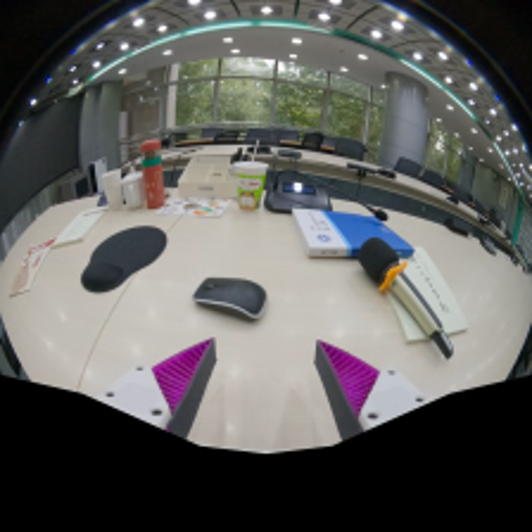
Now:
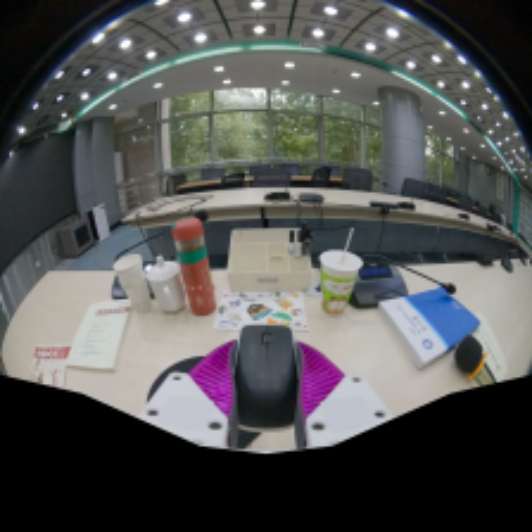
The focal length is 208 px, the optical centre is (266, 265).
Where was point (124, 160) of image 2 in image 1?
[129, 118]
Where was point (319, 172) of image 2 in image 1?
[310, 137]
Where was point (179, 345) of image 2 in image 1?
[129, 223]
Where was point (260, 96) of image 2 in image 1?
[272, 66]
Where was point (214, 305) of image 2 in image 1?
[163, 202]
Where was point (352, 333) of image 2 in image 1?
[256, 223]
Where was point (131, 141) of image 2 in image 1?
[138, 101]
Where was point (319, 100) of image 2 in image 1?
[327, 76]
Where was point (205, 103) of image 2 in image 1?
[215, 68]
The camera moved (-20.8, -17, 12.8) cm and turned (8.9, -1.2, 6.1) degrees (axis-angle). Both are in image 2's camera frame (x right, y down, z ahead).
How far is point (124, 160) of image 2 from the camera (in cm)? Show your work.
In image 1: (129, 118)
Lens distortion: too large to triangulate
Depth: about 398.1 cm
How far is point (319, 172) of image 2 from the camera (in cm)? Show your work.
In image 1: (310, 137)
Lens distortion: too large to triangulate
Depth: about 250.7 cm
